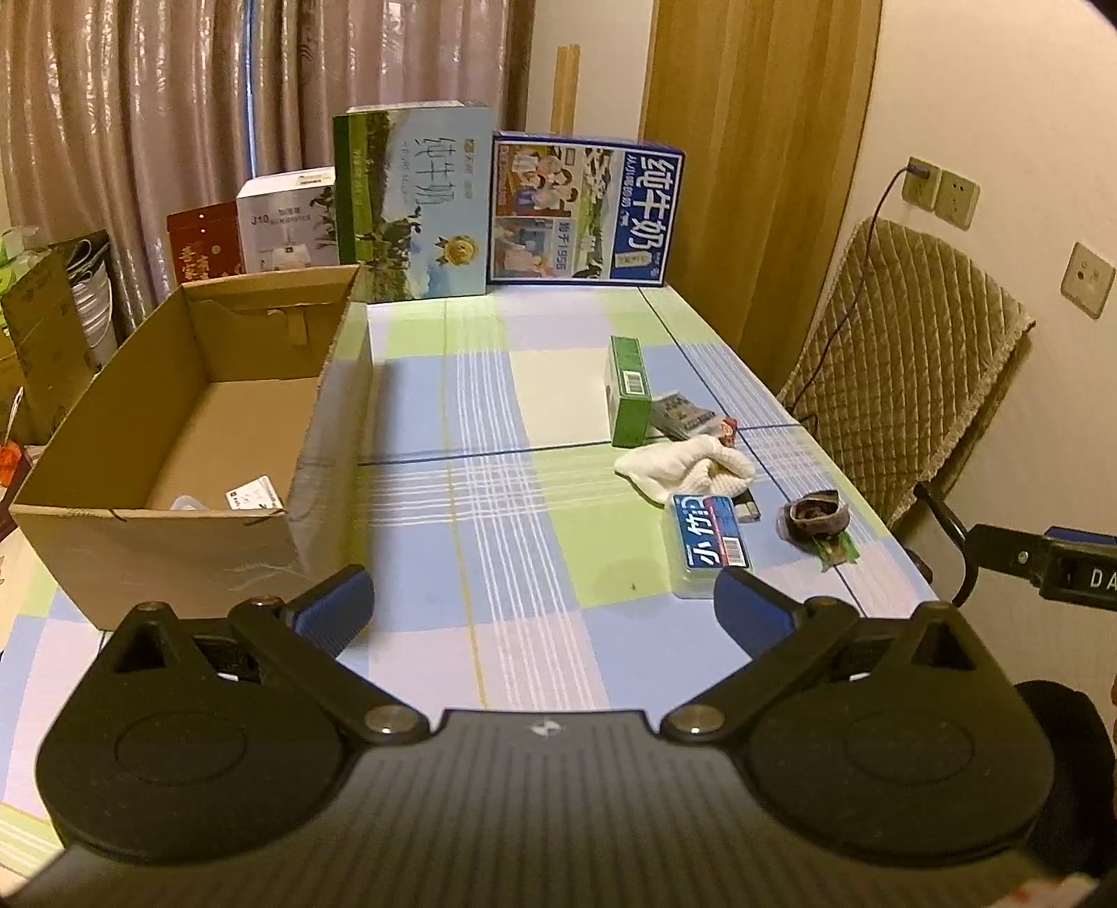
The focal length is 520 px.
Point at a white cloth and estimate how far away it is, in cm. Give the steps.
Position in the image: (699, 464)
Endpoints: (622, 475), (752, 463)
Size in the image = √((752 − 622)² + (475 − 463)²) = 131 px
Actual size ≈ 11.4 cm
Distance from the camera = focal length × actual size ÷ size in the image = 520 × 11.4 ÷ 131 = 45.3 cm
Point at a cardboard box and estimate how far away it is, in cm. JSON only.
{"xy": [285, 212], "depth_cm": 56.1}
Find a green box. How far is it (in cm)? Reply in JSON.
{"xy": [626, 379], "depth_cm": 48.0}
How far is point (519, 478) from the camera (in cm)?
45.1
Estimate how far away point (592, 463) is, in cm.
47.2
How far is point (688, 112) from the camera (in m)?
0.711
